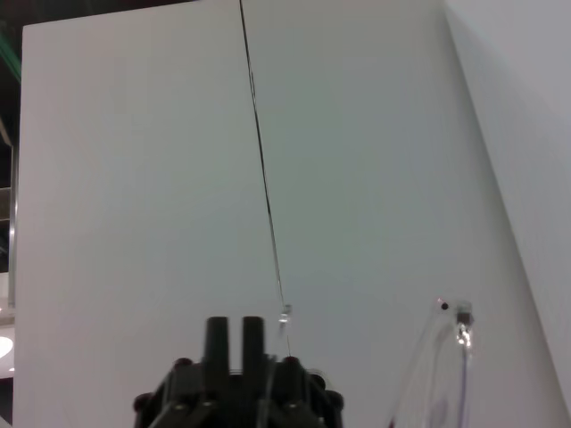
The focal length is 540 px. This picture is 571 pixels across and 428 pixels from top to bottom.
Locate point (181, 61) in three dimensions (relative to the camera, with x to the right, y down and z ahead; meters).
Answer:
(-0.191, -0.266, 0.940)

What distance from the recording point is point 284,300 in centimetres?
81.0

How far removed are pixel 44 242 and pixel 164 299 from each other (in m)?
0.207

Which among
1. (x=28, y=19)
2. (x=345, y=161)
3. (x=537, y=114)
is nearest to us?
(x=537, y=114)

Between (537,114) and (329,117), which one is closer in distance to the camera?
(537,114)

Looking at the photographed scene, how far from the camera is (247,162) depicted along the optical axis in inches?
34.70

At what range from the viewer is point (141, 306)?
2.630 feet

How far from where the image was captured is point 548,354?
79.7 cm

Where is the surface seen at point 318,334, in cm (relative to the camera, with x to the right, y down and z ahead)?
(3.9, 17.6, 79.6)

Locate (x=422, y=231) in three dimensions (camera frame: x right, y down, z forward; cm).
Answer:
(20.6, 2.5, 85.1)

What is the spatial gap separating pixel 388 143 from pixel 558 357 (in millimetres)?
407

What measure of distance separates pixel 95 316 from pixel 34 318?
0.086 meters

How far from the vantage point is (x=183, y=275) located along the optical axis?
32.23 inches

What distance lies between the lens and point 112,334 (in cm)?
78.7

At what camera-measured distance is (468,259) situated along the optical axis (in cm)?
83.9

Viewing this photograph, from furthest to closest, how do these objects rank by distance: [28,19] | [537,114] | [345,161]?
[28,19], [345,161], [537,114]

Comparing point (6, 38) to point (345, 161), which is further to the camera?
point (6, 38)

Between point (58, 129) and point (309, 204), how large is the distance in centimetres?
43.0

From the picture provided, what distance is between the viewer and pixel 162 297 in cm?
80.7

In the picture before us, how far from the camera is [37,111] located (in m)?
0.907

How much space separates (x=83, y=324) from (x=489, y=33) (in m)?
0.745

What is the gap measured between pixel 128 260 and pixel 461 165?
551mm

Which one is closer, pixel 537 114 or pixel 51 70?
pixel 537 114
